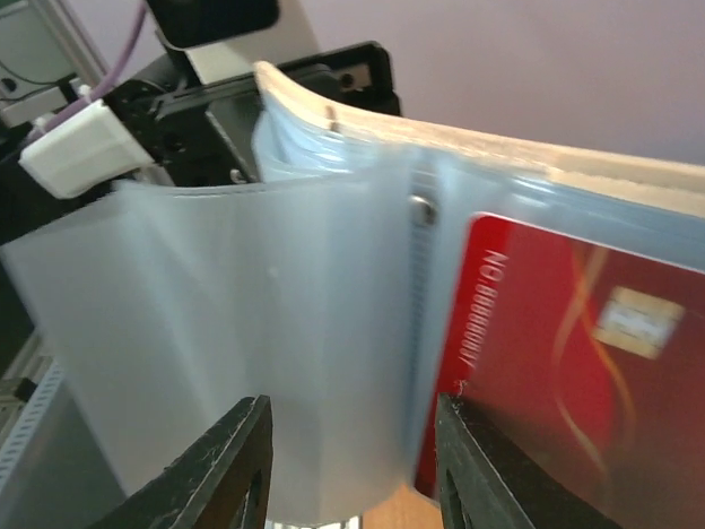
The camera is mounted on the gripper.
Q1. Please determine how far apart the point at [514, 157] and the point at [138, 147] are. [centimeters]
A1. About 30.4 centimeters, straight-line.

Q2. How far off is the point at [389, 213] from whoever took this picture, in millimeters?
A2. Roughly 82 millimeters from the viewpoint.

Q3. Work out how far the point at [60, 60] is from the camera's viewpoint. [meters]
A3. I'd estimate 0.698 meters.

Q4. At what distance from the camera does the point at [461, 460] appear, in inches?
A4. Its depth is about 3.2 inches.

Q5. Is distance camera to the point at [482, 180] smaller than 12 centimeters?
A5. yep

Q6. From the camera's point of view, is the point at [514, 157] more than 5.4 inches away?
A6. nope

